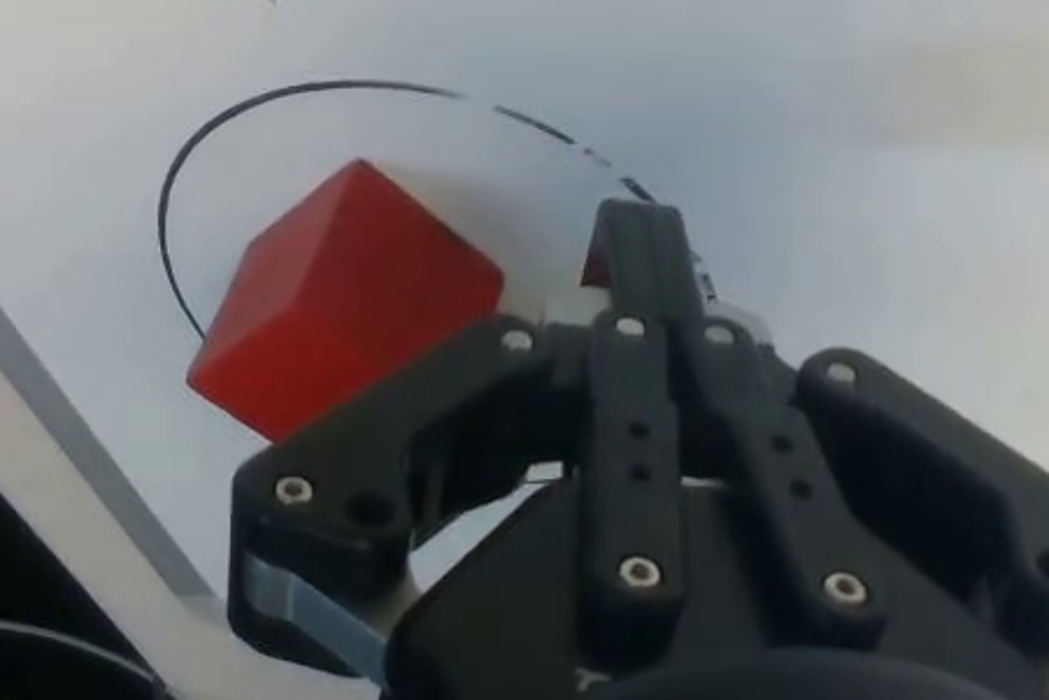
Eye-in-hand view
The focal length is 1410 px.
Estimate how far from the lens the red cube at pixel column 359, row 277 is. 31.3 cm
